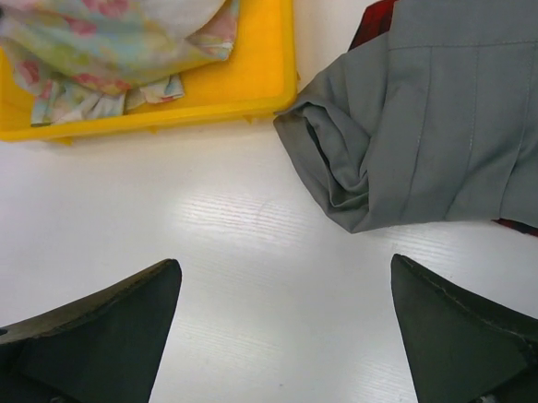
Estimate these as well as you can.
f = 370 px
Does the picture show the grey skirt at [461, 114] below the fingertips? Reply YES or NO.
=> NO.
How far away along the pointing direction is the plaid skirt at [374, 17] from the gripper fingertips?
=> Approximately 34.0 centimetres.
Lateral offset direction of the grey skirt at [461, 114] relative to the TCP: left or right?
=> Right, that's it.
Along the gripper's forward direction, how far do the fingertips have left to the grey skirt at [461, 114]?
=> About 16.5 centimetres.
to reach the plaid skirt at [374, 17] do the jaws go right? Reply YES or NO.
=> YES.
